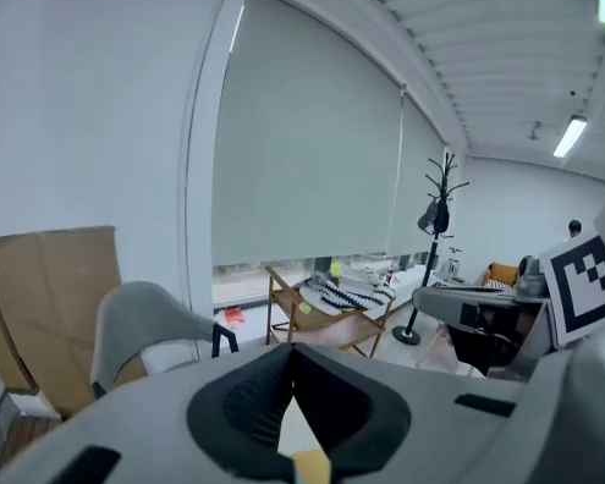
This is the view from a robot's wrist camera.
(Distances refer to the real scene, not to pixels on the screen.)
What's the length of the vector from the point at x=164, y=253 to the point at x=399, y=216? Round it. Tell me briefly.
202 centimetres

From where the camera stands, is the point at x=231, y=335 or the point at x=287, y=171 closer? Tell me briefly.
That would be the point at x=231, y=335.

Between the point at x=292, y=265 and the point at x=399, y=216, how much farther out is the latter? Round it. Tell me briefly.
47 centimetres farther.

Which one is closer to the lens, the point at x=428, y=267 or the point at x=274, y=204, in this image? Tell me briefly.
The point at x=274, y=204 is nearer.

camera to the point at x=164, y=253 distance pls
Round it. Tell me briefly.
About 59 centimetres.

